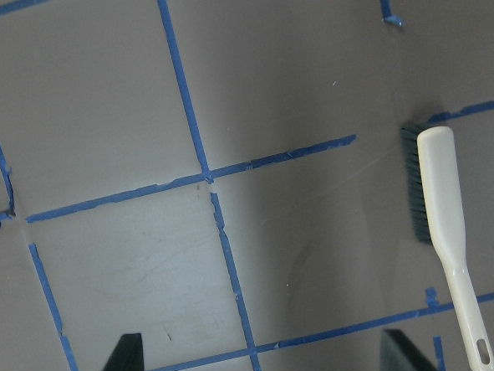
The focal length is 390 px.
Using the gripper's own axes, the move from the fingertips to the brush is 21.1 cm to the right, 3.0 cm up and 26.9 cm forward.
